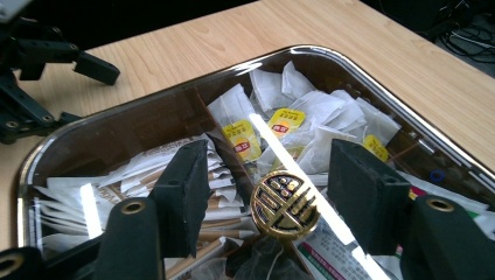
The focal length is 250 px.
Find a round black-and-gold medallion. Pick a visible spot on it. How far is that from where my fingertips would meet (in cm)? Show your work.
Where the fingertips would meet: pixel (267, 154), depth ≈ 11.2 cm
Round black-and-gold medallion: pixel (284, 209), depth ≈ 11.6 cm
Ahead = object depth − fingertip depth = 11.6 − 11.2 = 0.4 cm
Right of the fingertips ≈ 0.8 cm
Down from the fingertips ≈ 2.5 cm
Total distance = √(ahead² + right² + down²) = √(0.4² + 0.8² + 2.5²) = 2.7 cm
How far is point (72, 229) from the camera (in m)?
0.141
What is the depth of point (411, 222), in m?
0.068
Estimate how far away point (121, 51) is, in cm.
32.5
